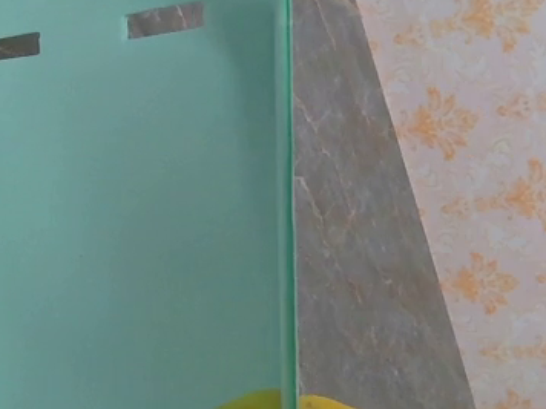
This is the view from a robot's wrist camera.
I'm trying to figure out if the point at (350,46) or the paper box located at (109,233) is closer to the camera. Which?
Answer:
The paper box located at (109,233).
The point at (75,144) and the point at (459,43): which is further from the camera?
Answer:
The point at (459,43).
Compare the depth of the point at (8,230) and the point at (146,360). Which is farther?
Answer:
The point at (8,230).
